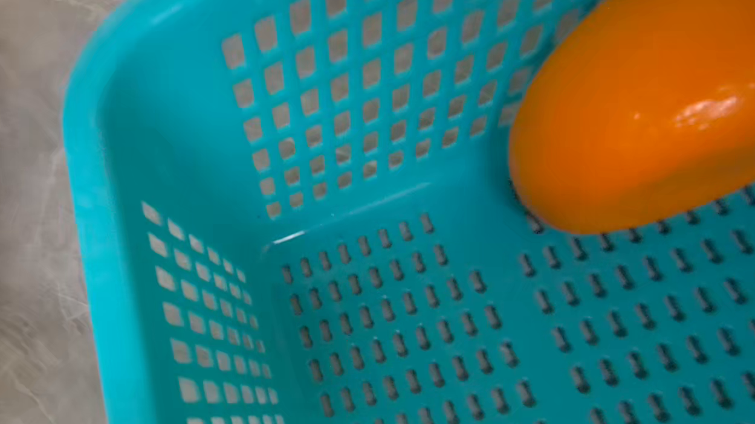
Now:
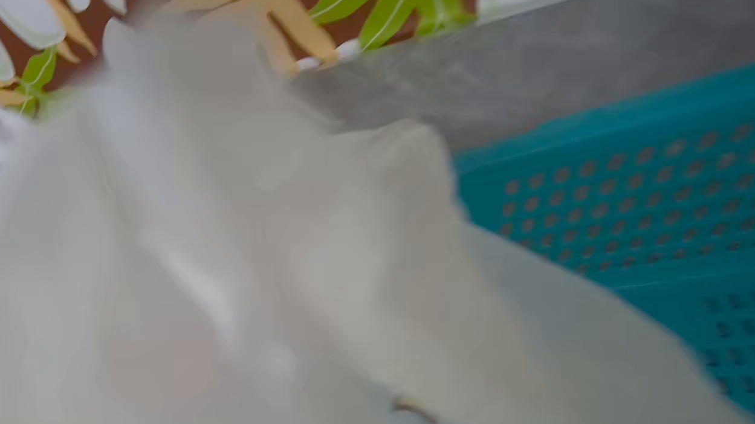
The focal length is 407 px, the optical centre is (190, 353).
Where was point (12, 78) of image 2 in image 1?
out of view
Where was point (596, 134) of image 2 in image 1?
out of view
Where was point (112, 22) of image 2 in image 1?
out of view
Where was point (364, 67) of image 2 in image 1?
out of view
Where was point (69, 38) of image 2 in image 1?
out of view
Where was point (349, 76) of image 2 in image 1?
out of view
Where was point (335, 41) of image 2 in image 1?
out of view
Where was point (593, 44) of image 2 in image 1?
out of view
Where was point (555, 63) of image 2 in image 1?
out of view
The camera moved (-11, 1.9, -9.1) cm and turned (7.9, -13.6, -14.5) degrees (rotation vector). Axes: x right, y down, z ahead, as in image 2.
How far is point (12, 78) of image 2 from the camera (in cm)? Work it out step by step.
In image 1: out of view, so can't triangulate
Depth by eye ≈ 60.2 cm
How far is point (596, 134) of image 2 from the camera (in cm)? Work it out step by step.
In image 1: out of view, so can't triangulate
Depth by eye ≈ 20.1 cm
